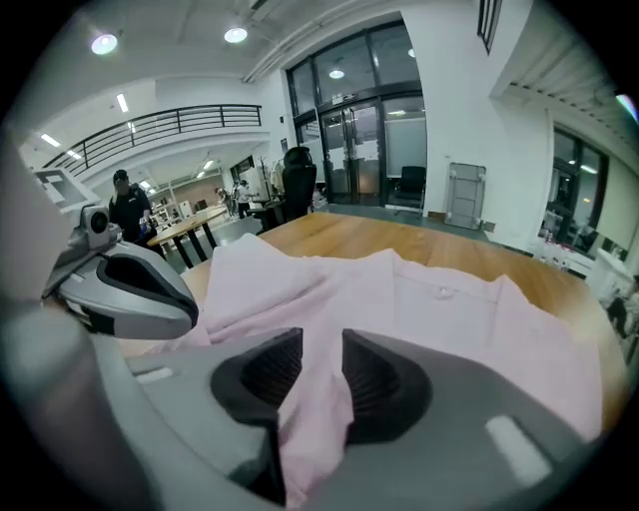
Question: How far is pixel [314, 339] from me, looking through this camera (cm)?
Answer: About 15.0 cm from the camera.

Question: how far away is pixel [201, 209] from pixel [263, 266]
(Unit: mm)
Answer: Somewhere around 7059 mm.

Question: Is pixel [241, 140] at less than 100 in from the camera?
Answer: no

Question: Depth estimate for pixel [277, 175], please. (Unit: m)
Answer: I'd estimate 4.286 m.

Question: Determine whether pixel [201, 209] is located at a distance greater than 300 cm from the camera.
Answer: yes

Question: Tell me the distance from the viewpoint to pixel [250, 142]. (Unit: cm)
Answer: The camera is 388.4 cm from pixel [250, 142].

